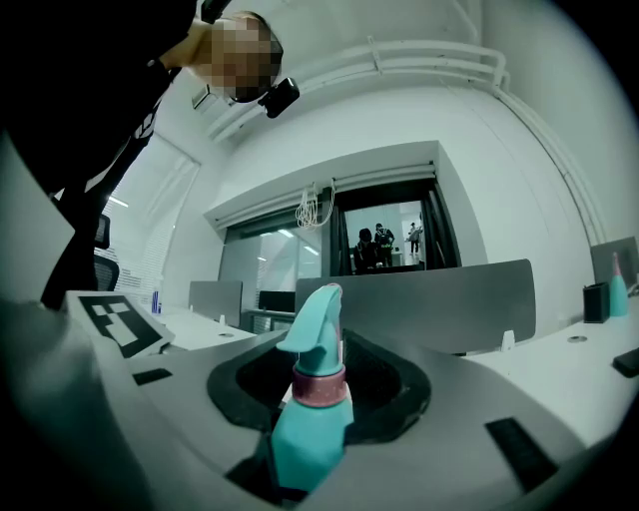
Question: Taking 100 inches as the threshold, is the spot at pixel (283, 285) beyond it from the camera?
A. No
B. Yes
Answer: A. No

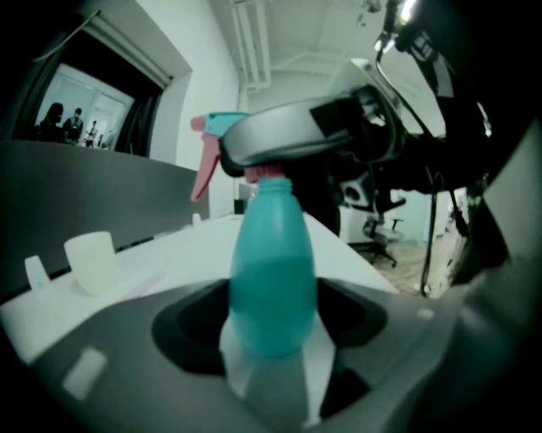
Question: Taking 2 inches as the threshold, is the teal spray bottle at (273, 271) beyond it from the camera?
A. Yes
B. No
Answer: A. Yes

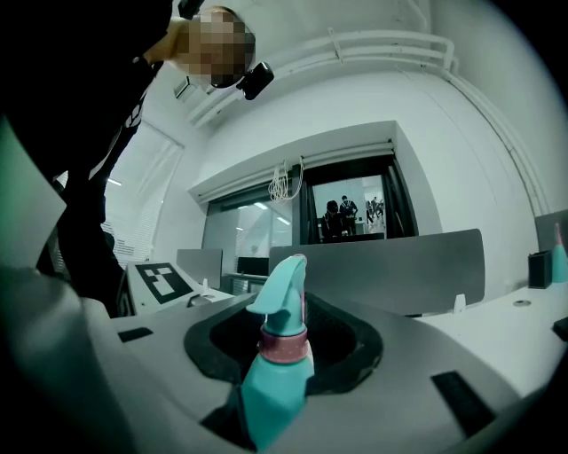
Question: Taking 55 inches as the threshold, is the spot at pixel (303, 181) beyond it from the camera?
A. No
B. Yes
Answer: A. No

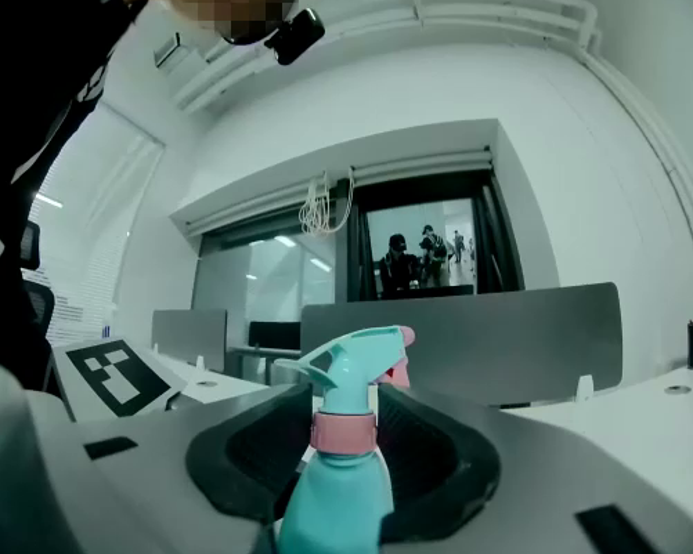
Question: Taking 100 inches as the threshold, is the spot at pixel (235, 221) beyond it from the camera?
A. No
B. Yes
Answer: A. No

